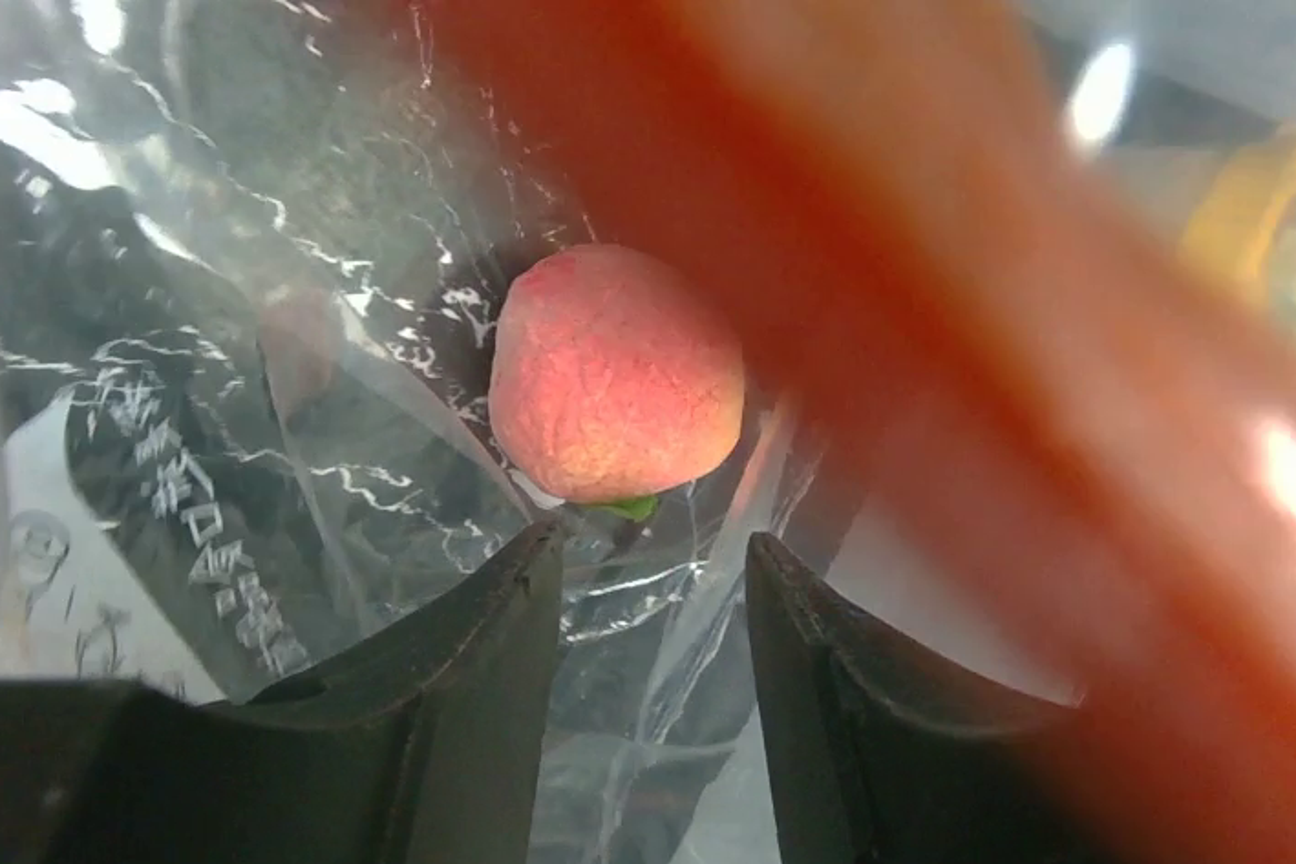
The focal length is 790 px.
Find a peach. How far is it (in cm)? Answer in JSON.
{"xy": [620, 375], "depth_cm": 20.2}
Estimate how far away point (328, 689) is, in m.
0.073
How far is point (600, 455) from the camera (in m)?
0.206
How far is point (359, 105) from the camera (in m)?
0.204
